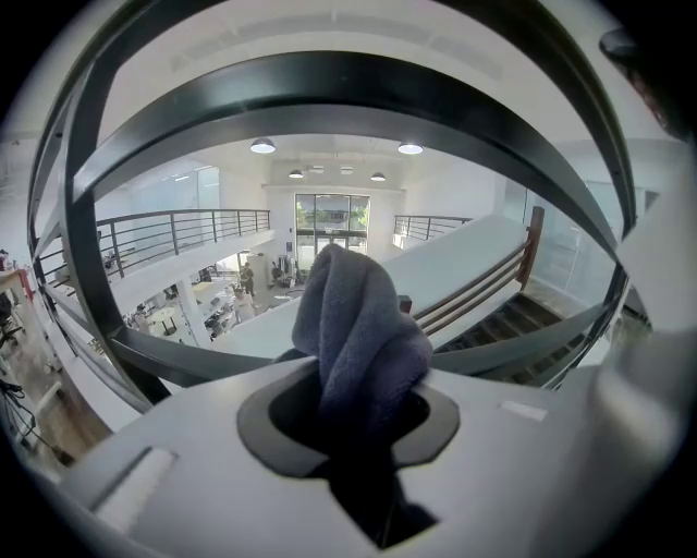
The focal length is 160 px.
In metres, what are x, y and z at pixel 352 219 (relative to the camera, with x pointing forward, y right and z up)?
(6.323, 0.166, 2.401)

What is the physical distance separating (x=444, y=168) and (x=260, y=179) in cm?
557.7

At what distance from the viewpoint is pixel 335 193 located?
5.867m

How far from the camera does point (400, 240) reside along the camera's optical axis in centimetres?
560.3

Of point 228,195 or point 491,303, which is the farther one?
point 228,195

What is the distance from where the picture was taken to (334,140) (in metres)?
3.795

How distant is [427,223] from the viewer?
12.850 ft

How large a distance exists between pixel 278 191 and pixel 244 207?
68.31 inches

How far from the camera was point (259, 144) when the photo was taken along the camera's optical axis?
79.73 inches

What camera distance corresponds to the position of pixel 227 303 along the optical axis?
3.648 meters

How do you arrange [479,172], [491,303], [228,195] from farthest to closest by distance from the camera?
[228,195]
[479,172]
[491,303]

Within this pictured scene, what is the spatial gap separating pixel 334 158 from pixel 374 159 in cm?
135.2

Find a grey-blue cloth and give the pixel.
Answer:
[359,327]

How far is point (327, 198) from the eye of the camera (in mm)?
5957

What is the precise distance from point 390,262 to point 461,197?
8.973 ft

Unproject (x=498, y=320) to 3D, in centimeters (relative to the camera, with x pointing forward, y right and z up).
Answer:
(149.2, 173.2, -47.3)

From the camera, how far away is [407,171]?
4757 mm

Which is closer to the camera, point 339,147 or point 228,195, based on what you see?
point 228,195
